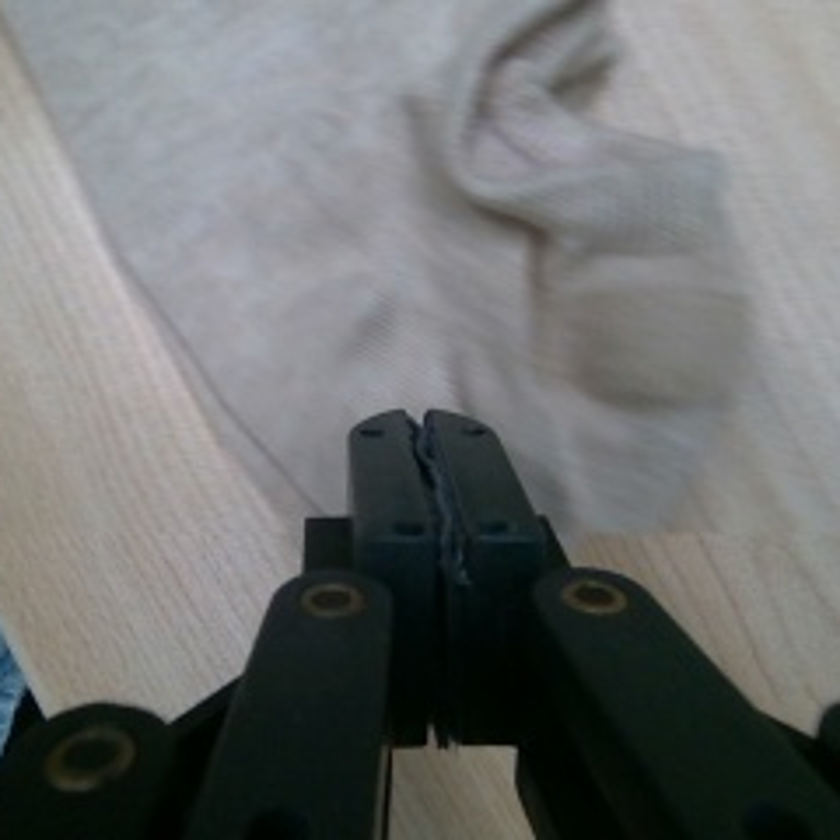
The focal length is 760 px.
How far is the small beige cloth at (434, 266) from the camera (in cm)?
12.4
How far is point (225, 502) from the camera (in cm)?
12.5
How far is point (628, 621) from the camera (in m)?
0.061
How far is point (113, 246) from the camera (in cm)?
13.0
